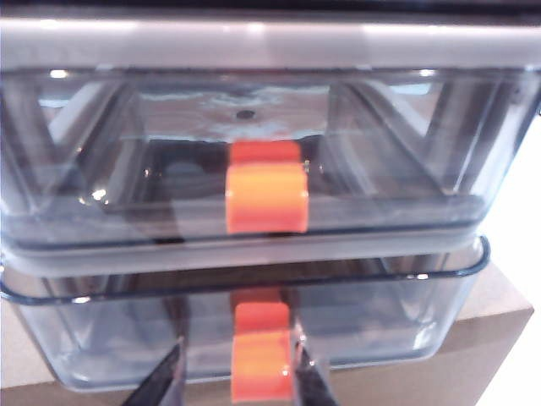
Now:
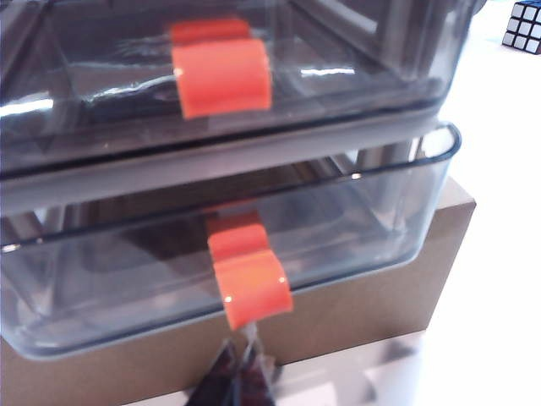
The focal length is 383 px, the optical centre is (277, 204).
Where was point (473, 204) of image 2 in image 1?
[530, 310]
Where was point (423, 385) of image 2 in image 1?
out of view
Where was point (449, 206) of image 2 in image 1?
[505, 312]
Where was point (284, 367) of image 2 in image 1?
out of view
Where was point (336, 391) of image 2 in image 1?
out of view
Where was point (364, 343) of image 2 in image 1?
out of view
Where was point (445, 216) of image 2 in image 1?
[502, 321]
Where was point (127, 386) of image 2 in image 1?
out of view
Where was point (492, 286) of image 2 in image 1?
[527, 375]
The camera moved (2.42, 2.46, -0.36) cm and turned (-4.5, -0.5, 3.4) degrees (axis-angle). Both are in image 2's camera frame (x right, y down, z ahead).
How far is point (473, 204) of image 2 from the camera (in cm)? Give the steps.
In image 1: (530, 310)
Lens distortion: small
Corrected for the turn = (530, 310) rotated by (4.5, 0.5, -3.4) degrees = (535, 264)
Disparity in x = 535 - 473 = 62 px
Pixels from centre = 535 - 277 = 258 px
Depth = (focal length * move right - pixels from centre * move ahead) / disparity = (383 * 2.42 - 258 * (-0.36)) / 62 = (926.86 - (-92.88)) / 62 = 1019.74 / 62 = 16.4 cm
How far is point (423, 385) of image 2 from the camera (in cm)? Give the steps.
In image 1: out of view, so can't triangulate
Depth ~ 19.5 cm
